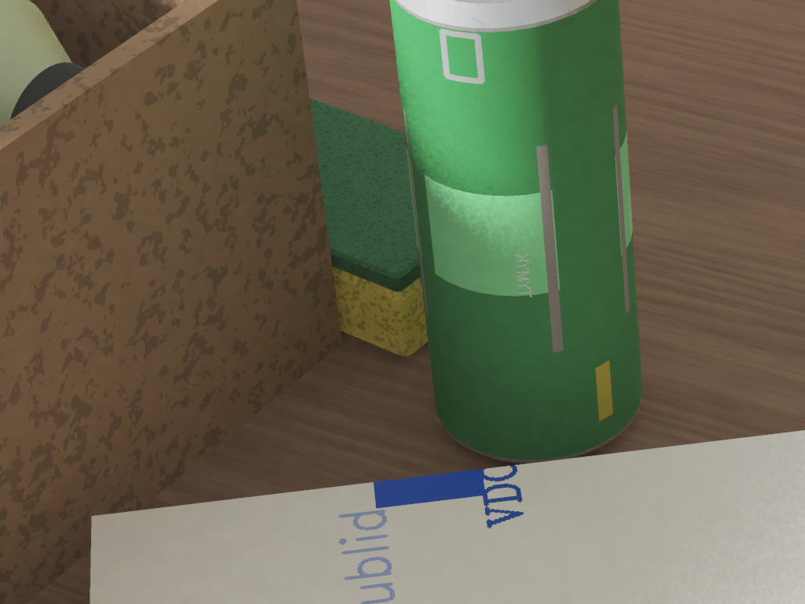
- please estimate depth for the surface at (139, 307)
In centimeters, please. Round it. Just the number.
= 72
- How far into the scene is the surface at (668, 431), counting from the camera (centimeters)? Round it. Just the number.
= 75
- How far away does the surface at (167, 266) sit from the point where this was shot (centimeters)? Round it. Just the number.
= 73
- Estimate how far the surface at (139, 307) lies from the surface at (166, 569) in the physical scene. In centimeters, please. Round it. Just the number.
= 7
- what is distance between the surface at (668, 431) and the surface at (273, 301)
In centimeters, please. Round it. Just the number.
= 11
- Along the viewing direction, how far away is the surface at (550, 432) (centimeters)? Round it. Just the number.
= 74
